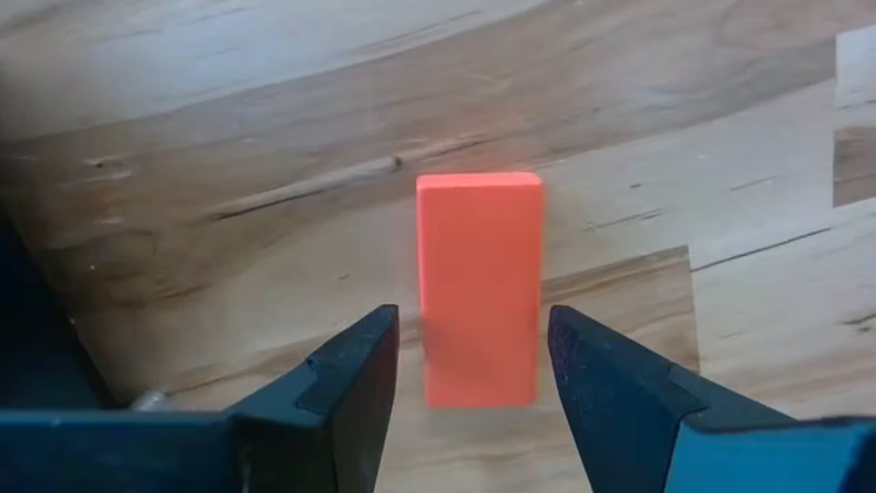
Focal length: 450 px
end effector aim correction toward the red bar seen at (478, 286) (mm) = left by 1; up by 11
